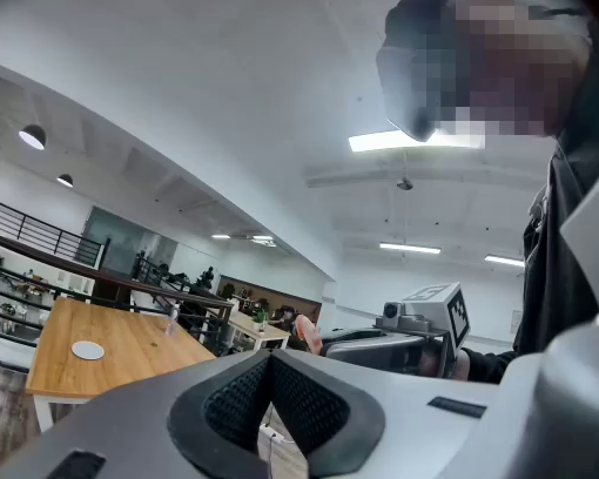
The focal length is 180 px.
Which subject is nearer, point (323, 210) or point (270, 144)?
point (270, 144)

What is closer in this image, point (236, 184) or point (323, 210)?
point (236, 184)

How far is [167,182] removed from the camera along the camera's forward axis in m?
4.132

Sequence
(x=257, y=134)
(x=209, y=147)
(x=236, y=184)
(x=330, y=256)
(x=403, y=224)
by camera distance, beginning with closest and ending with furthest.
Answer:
(x=209, y=147), (x=236, y=184), (x=257, y=134), (x=403, y=224), (x=330, y=256)

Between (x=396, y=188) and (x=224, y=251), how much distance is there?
19.599ft

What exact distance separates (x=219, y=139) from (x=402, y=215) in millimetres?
3225

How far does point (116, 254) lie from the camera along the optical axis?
12.824 ft

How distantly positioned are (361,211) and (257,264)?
12.386 feet

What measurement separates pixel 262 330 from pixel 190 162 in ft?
6.378

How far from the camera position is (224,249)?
6556 millimetres

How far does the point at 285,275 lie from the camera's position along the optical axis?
17.505 ft

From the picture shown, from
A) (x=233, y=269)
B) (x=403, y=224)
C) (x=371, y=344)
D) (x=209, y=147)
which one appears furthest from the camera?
(x=233, y=269)

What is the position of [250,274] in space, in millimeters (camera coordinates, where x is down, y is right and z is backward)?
(1166, -1645, -5769)

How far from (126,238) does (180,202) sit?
2.191m

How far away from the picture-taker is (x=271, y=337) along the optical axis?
1.870 m

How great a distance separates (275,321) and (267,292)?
228.9 centimetres

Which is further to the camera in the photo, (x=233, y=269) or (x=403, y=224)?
(x=233, y=269)

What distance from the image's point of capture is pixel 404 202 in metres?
2.936

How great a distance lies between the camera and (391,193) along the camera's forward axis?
111.04 inches

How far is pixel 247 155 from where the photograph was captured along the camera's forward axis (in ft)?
6.568

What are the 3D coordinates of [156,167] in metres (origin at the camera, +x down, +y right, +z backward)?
(-1.964, -3.493, -3.549)

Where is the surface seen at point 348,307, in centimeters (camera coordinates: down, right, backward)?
(165.6, 125.0, -421.6)

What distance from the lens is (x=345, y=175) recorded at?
273.2 cm
